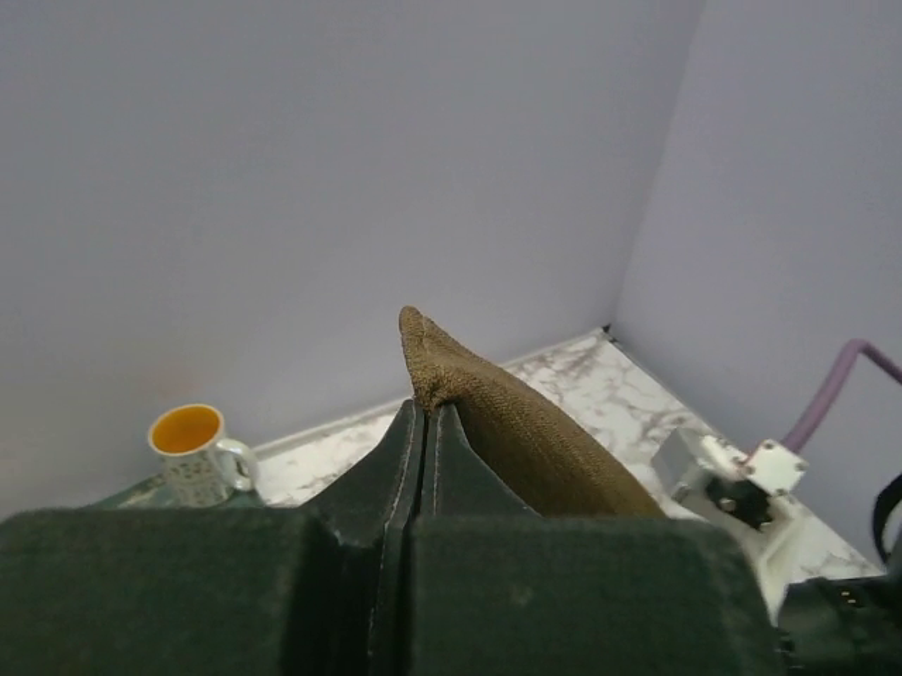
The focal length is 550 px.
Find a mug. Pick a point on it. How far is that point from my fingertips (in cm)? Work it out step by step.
Where the fingertips would meet: at (431, 414), depth ≈ 14.9 cm
Mug: at (198, 454), depth ≈ 67.2 cm
Forward = object depth - fingertip depth = 67.2 - 14.9 = 52.3 cm
Right of the fingertips ≈ -30.8 cm
Down from the fingertips ≈ 11.5 cm
Total distance = √(forward² + right² + down²) = √(52.3² + (-30.8)² + 11.5²) = 61.8 cm
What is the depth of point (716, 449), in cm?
24.6
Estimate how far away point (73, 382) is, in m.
0.639
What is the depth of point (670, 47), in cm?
78.2
